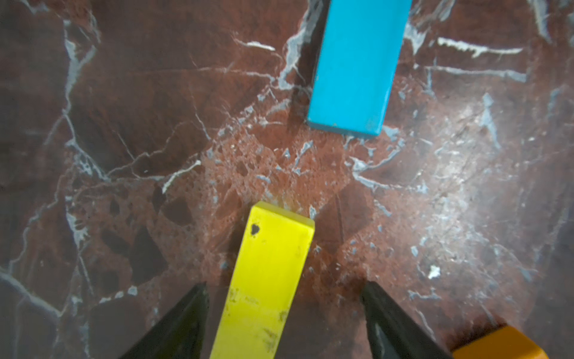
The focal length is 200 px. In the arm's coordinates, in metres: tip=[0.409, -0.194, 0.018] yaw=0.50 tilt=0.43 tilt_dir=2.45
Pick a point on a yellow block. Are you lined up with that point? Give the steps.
Yellow block: pixel (263, 279)
Going straight down, the gripper lands at: (285, 292)
Gap right in the picture ≈ -0.009 m
Gap up in the picture ≈ 0.008 m
Picture right, in the arm's axes = (cos(yaw), sin(yaw)) = (cos(0.50), sin(0.50)) = (0.878, 0.479)
Picture up, in the arm's axes = (-sin(yaw), cos(yaw)) = (-0.479, 0.878)
Move = gap right · picture right + gap up · picture up = -0.009 · (0.878, 0.479) + 0.008 · (-0.479, 0.878) = (-0.012, 0.003) m
Target = tip + move = (0.409, -0.194) + (-0.012, 0.003) = (0.397, -0.191) m
Length of the move = √((-0.012)² + 0.003²) = 0.012 m
Lined up (within 0.02 m)? 0.012 < 0.02, so yes
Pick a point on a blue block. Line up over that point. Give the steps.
Blue block: pixel (357, 62)
Going straight down, the gripper lands at: (285, 292)
Gap right in the picture ≈ 0.029 m
Gap up in the picture ≈ 0.092 m
Picture right, in the arm's axes = (cos(yaw), sin(yaw)) = (cos(0.50), sin(0.50)) = (0.878, 0.479)
Picture up, in the arm's axes = (-sin(yaw), cos(yaw)) = (-0.479, 0.878)
Move = gap right · picture right + gap up · picture up = 0.029 · (0.878, 0.479) + 0.092 · (-0.479, 0.878) = (-0.019, 0.095) m
Target = tip + move = (0.409, -0.194) + (-0.019, 0.095) = (0.390, -0.099) m
Length of the move = √((-0.019)² + 0.095²) = 0.097 m
Already lined up (within 0.02 m)? 0.097 ≥ 0.02, so no
